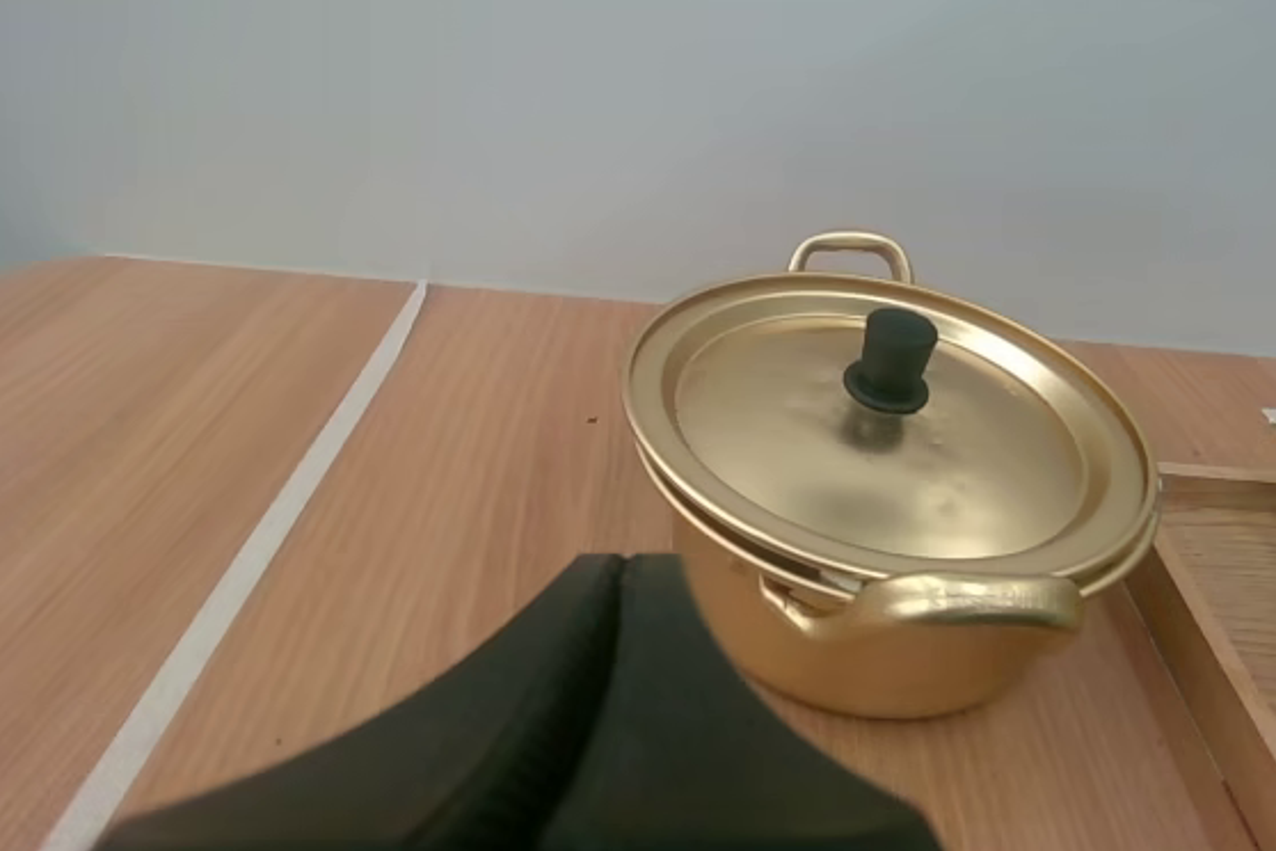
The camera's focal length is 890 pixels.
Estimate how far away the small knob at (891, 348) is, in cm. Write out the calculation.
Real size: about 3.1 cm
Endpoints: (882, 409), (898, 310)
Apparent size = sqrt((898 - 882)^2 + (409 - 310)^2) = 100 px
Depth = focal length * real size / apparent size = 890 * 3.1 / 100 = 27.6 cm
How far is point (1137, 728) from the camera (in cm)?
28.0
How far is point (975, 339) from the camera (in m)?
0.34
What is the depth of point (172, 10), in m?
0.42
